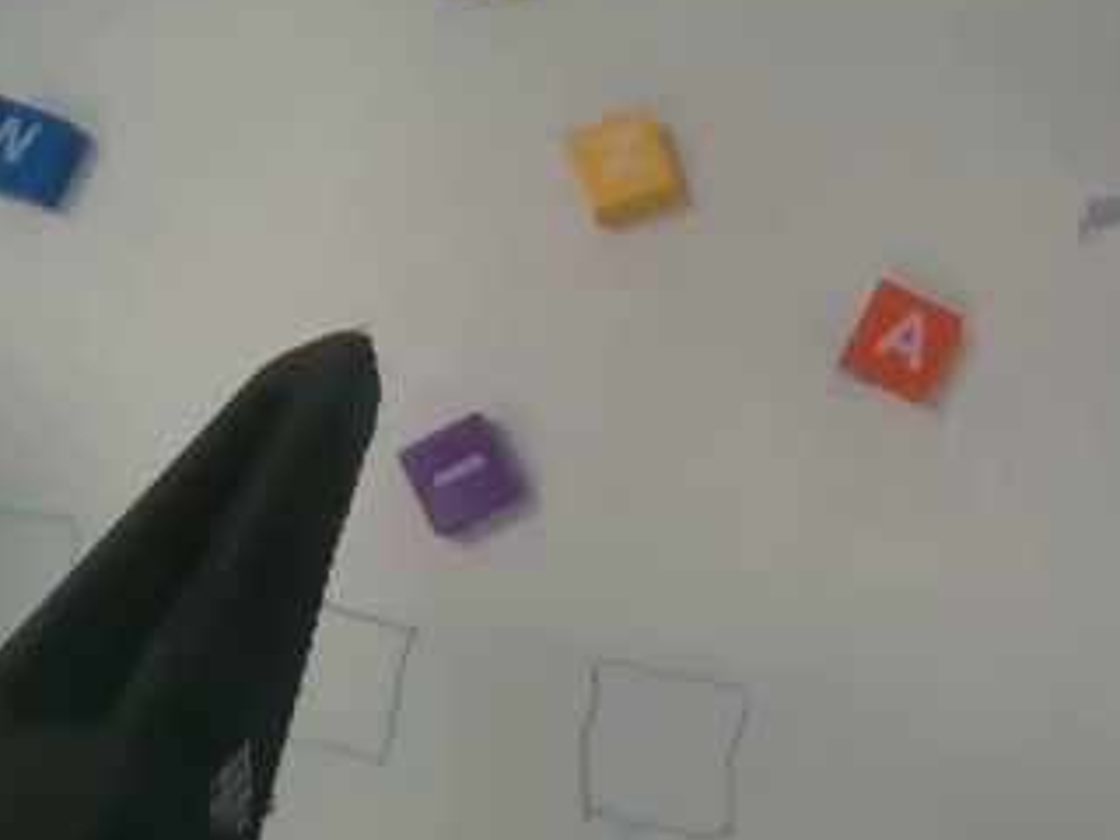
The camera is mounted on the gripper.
Query: How broad is the yellow block at (624, 166)? Measure in mm. Digits only.
Result: 30
Query: The yellow block at (624, 166) is how far from the purple block at (460, 474)? Measure in mm. Digits only.
Result: 114
Query: Need depth of the yellow block at (624, 166) from the camera. Measure in mm. Digits only.
Result: 375
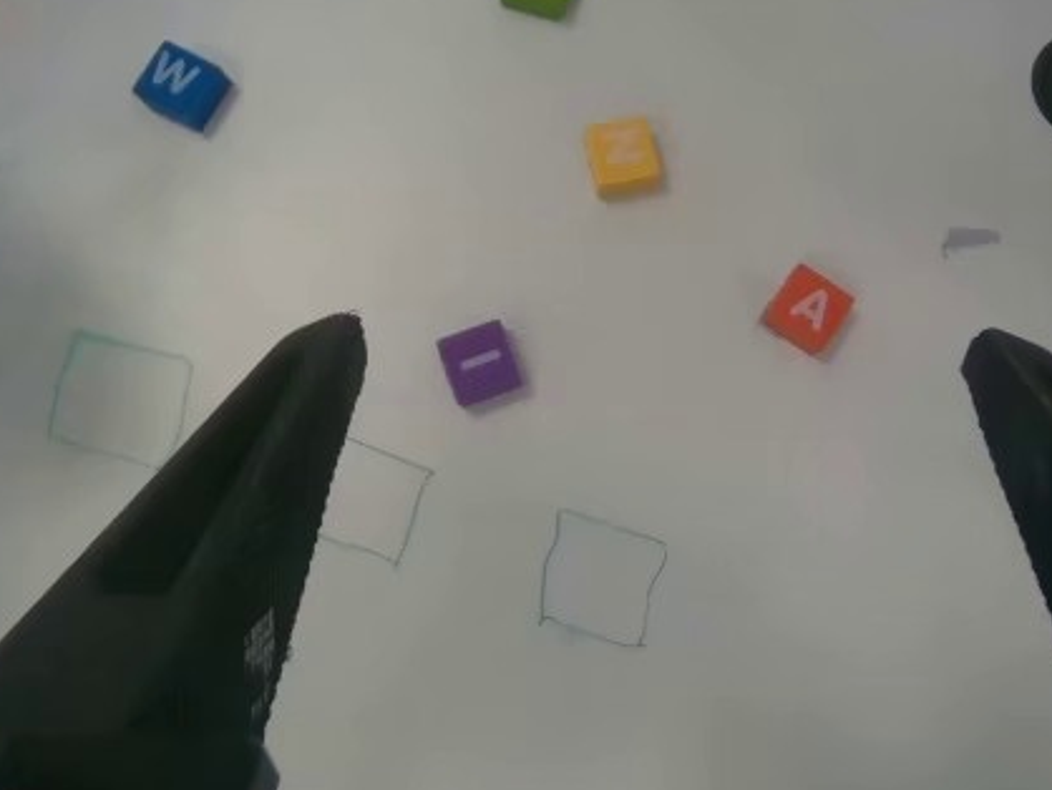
Query: The purple block at (474, 350) is how far from the yellow block at (620, 144)? Measure in mm. Digits only.
Result: 115
Query: Need depth of the yellow block at (620, 144) from the camera. Measure in mm. Digits only.
Result: 371
